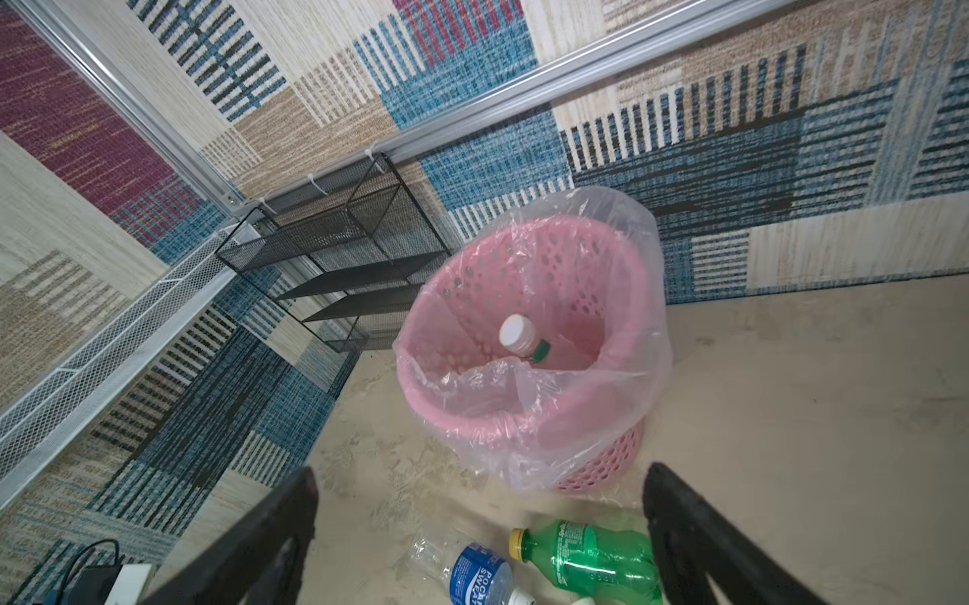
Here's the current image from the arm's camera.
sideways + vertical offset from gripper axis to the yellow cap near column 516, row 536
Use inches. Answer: 1.9 right; 12.9 down
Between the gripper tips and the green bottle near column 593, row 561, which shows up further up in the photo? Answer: the gripper tips
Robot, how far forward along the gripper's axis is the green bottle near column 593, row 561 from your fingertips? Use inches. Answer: 5.3
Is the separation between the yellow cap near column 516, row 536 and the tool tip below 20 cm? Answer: no
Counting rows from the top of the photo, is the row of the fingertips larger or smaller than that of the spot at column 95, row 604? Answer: smaller
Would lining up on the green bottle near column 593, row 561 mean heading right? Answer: yes
